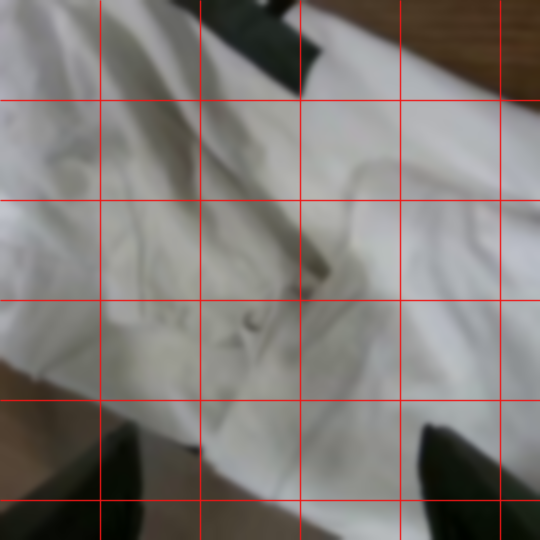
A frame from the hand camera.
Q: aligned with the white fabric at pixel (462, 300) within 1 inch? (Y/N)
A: N.
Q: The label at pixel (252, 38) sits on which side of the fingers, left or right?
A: left
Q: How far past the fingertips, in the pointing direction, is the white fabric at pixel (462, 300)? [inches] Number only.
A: 3.3
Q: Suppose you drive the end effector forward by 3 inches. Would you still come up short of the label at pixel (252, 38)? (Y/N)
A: Y.
